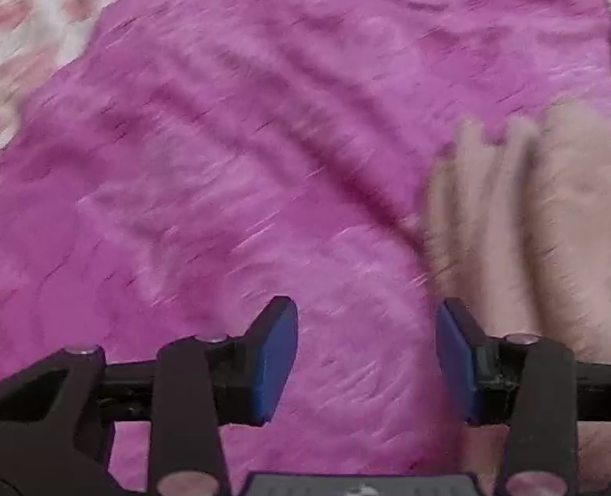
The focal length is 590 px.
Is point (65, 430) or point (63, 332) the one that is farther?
point (63, 332)

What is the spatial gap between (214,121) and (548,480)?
310 mm

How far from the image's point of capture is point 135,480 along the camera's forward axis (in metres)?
0.21

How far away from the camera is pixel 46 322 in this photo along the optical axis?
25.5cm

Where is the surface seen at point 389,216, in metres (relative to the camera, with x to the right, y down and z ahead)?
(0.045, -0.017, 0.314)

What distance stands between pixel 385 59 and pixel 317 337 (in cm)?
21.3

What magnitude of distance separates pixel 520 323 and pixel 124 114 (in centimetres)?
24.5

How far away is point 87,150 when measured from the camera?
318 mm

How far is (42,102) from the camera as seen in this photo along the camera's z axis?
33.4cm

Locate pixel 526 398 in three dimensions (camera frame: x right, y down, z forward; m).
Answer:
(0.032, 0.023, 0.081)

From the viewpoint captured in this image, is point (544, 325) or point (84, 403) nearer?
point (84, 403)

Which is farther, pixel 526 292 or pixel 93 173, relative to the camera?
pixel 93 173

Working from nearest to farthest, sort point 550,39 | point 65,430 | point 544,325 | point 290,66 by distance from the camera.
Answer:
point 65,430
point 544,325
point 290,66
point 550,39

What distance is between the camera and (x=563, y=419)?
0.243ft

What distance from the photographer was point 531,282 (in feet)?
0.83

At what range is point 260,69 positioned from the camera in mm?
371

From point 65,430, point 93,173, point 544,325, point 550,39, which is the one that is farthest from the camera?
point 550,39

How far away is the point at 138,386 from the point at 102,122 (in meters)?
0.27

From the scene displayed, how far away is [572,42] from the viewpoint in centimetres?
44.9

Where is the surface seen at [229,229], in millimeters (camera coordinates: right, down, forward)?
(-38, -9, 293)

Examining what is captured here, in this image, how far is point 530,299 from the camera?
24.9 cm

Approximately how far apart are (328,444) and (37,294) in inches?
5.95

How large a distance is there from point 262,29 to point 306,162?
0.14 meters
